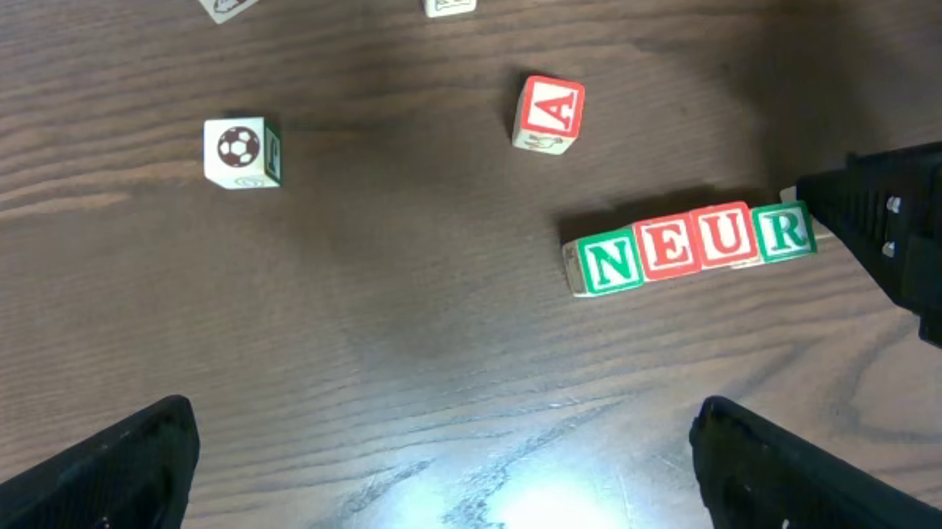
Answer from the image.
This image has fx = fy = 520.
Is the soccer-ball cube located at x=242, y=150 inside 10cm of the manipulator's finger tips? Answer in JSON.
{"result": false}
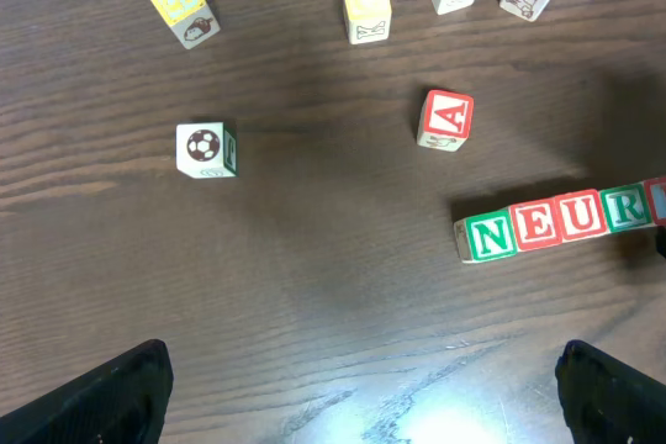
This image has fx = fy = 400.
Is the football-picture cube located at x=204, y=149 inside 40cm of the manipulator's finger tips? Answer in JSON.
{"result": true}
